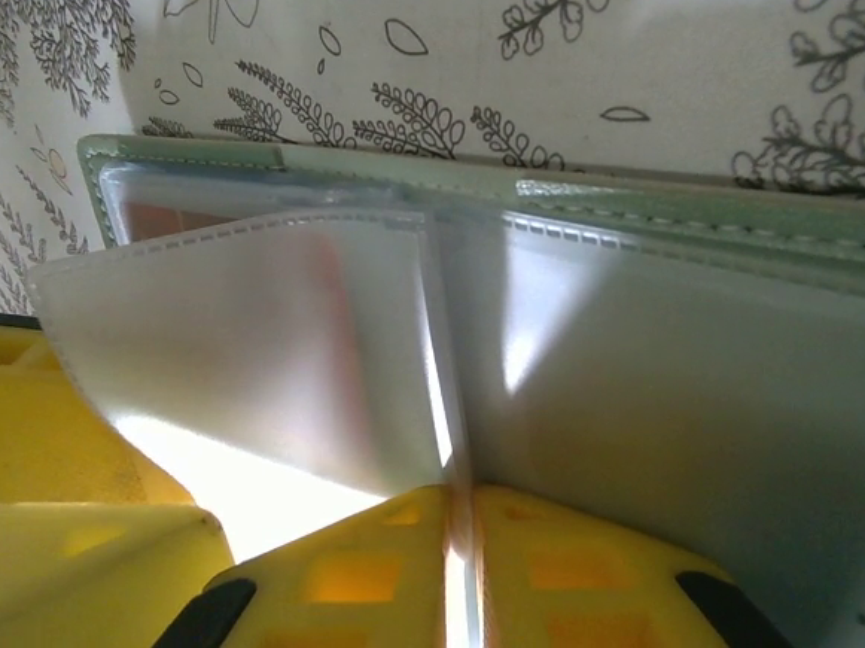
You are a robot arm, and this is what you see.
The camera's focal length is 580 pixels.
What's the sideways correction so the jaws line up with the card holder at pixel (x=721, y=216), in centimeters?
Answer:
right by 2.4 centimeters
